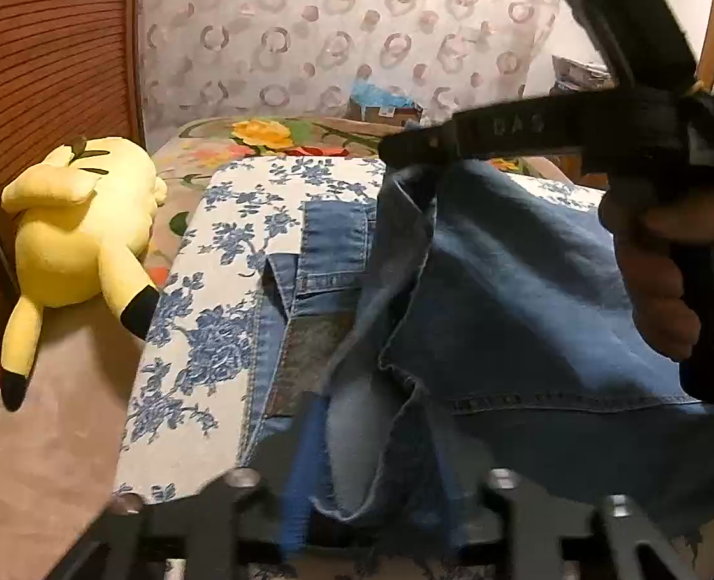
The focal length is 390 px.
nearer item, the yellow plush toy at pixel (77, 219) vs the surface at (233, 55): The yellow plush toy at pixel (77, 219).
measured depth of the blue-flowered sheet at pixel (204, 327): 22.9 centimetres.
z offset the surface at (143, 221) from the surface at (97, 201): 7.5 centimetres.
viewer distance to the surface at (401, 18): 165.6 centimetres.
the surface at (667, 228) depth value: 9.9 centimetres.
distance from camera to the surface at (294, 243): 30.2 centimetres.
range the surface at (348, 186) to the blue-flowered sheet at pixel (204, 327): 22.0 centimetres.
